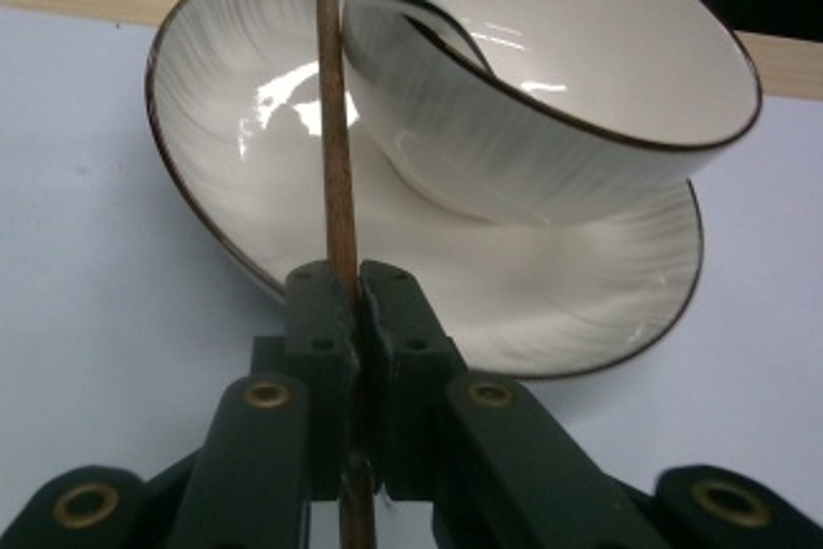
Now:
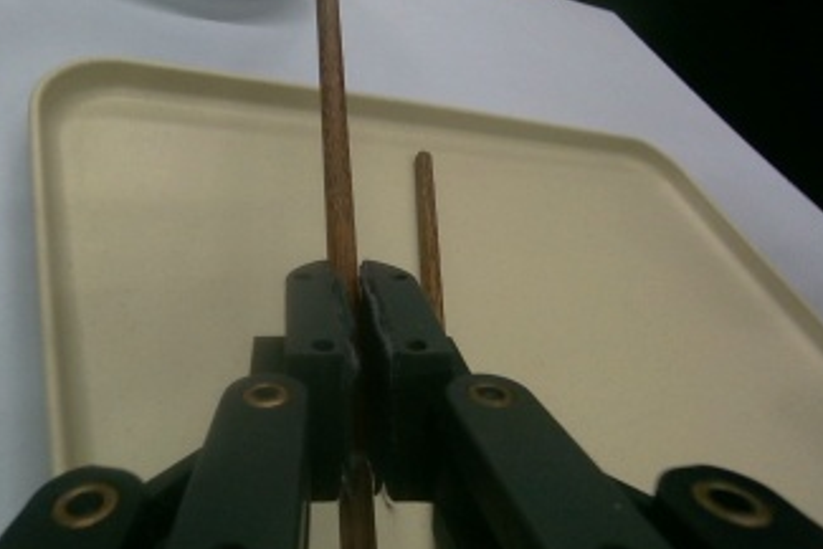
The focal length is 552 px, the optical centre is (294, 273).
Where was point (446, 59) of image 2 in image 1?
out of view
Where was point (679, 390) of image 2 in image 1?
out of view
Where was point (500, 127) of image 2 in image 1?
out of view
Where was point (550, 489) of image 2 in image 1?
on the gripper
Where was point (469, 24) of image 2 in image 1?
out of view
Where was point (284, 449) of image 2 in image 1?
on the gripper
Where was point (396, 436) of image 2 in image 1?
on the gripper
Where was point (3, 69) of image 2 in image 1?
out of view
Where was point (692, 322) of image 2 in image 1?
out of view
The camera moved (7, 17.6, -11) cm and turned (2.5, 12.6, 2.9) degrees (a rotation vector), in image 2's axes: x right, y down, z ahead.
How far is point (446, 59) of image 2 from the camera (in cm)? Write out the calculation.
Same point in image 1: out of view, so can't triangulate
Estimated depth ≈ 34.9 cm
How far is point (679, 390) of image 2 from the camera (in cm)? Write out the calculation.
Same point in image 1: out of view, so can't triangulate
Estimated depth ≈ 23.1 cm
